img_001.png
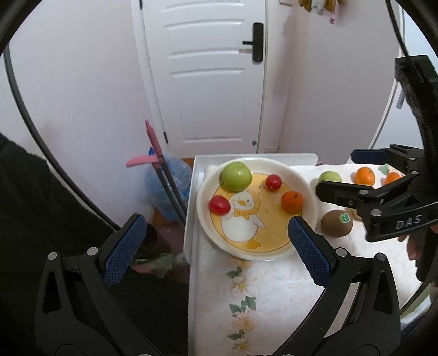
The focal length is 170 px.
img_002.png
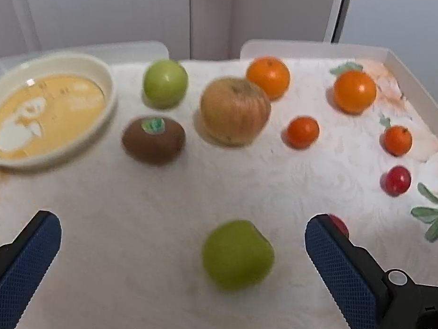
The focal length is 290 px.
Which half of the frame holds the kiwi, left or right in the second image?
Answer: left
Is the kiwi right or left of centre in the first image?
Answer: right
